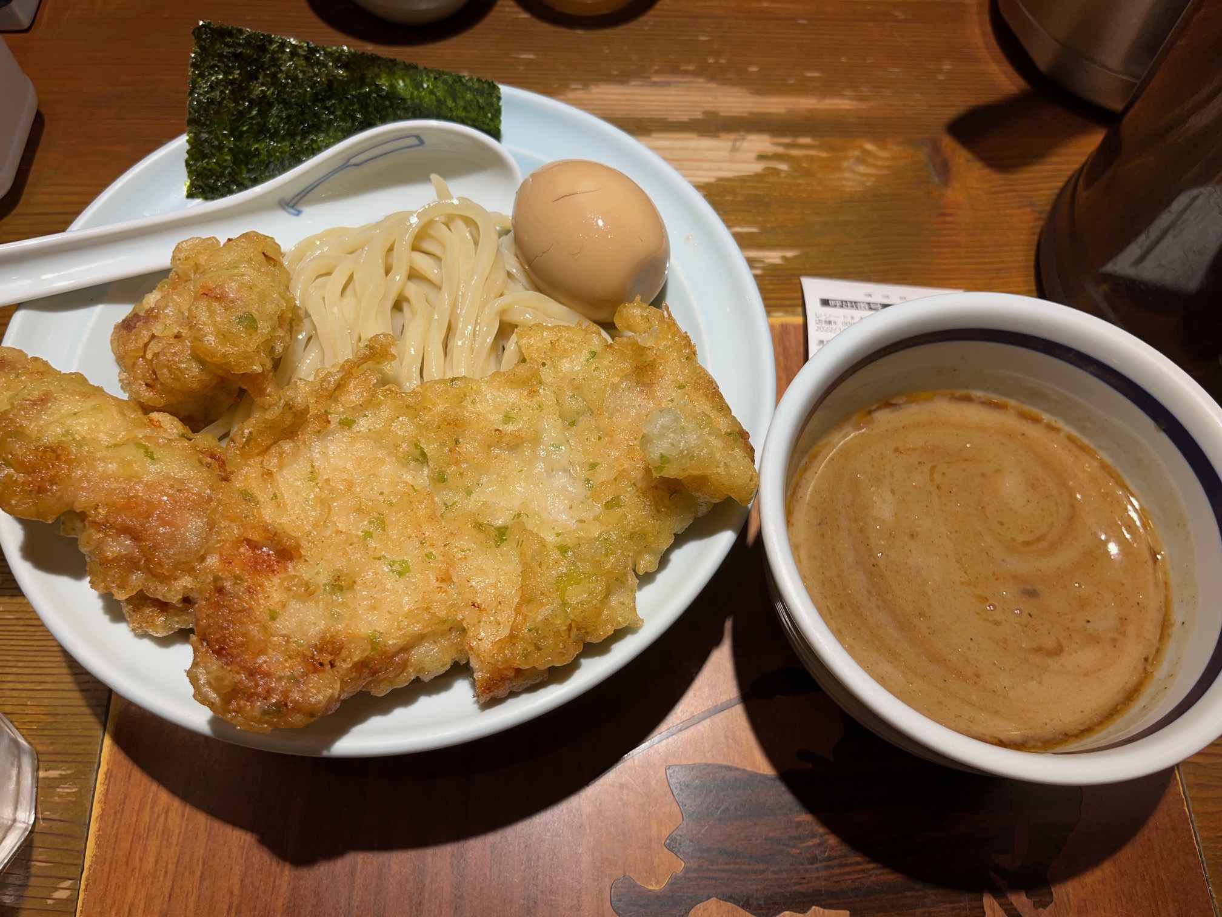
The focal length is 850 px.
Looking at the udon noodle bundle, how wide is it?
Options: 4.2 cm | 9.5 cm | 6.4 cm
9.5 cm
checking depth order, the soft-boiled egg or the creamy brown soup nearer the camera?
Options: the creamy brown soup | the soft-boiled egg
the creamy brown soup
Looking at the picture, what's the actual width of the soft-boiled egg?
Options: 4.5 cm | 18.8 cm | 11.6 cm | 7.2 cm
4.5 cm
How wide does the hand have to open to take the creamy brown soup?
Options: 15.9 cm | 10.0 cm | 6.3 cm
10.0 cm
